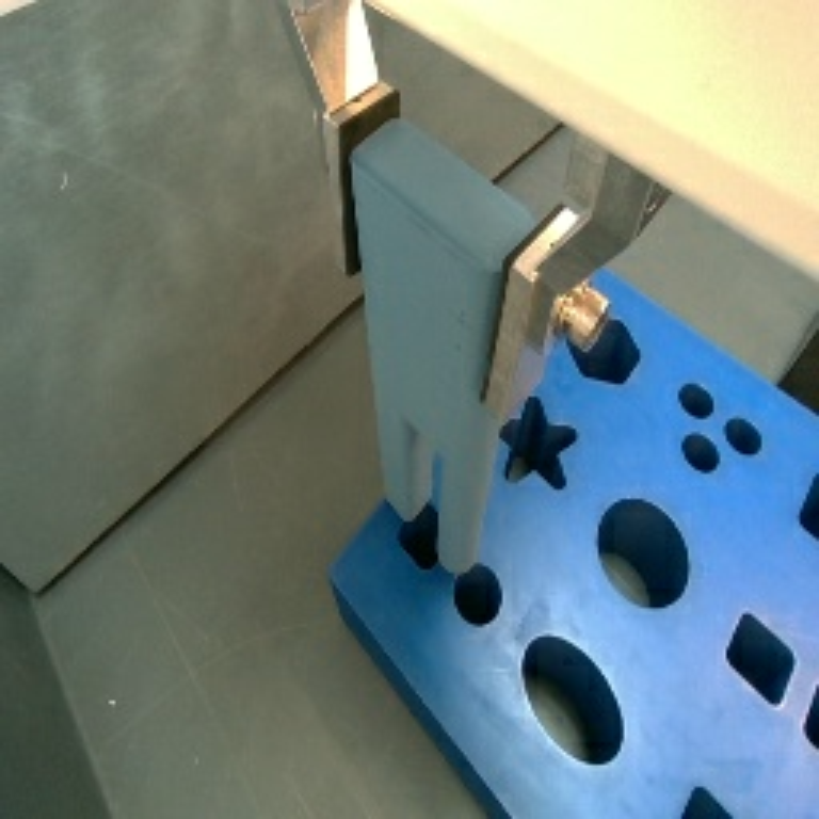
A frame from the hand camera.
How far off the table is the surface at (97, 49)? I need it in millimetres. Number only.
141

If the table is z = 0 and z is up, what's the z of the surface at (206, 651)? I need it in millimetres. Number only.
0

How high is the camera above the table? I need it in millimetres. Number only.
280

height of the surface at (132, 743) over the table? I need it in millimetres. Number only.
0

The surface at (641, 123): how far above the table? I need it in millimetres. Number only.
242

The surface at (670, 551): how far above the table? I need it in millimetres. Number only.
35

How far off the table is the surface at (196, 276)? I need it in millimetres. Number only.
58

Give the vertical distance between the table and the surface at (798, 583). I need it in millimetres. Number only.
48

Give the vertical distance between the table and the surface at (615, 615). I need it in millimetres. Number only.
49

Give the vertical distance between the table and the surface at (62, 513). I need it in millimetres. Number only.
22

